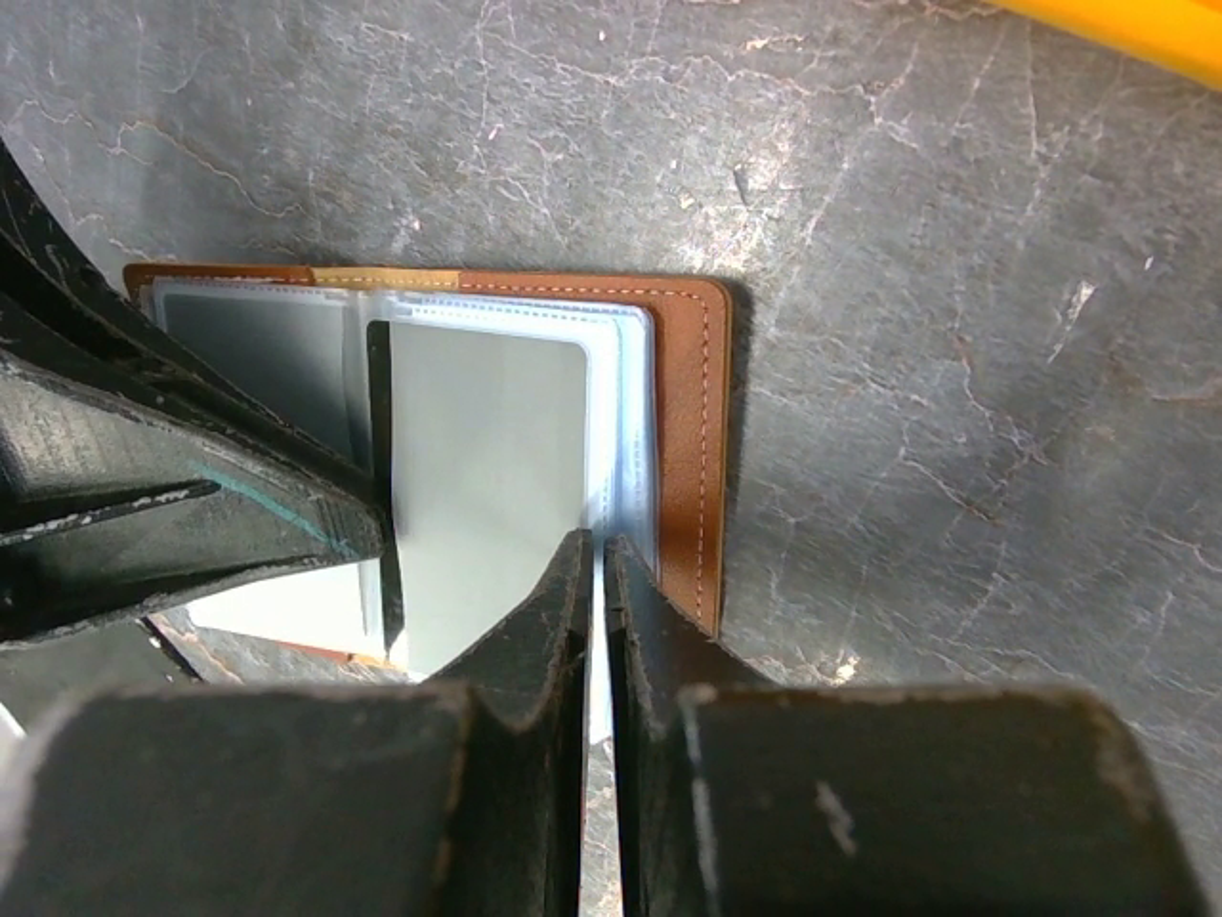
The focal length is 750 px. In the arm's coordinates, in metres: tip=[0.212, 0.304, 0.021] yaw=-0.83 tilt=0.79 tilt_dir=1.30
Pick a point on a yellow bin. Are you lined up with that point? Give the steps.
Yellow bin: at (1173, 33)
Spot straight below the gripper: (622, 533)
Offset right in the image ~ 0.080 m
Offset up in the image ~ 0.077 m
Image right, in the arm's axes = (cos(yaw), sin(yaw)) = (cos(-0.83), sin(-0.83)) = (0.675, -0.738)
Image up, in the arm's axes = (-sin(yaw), cos(yaw)) = (0.738, 0.675)
Move = offset right * image right + offset up * image up = 0.080 * (0.675, -0.738) + 0.077 * (0.738, 0.675) = (0.111, -0.007) m
Goal = tip + move = (0.212, 0.304) + (0.111, -0.007) = (0.323, 0.297) m
Length of the move = sqrt(0.111**2 + (-0.007)**2) = 0.111 m
Lined up (within 0.02 m)? 0.111 >= 0.02, so no
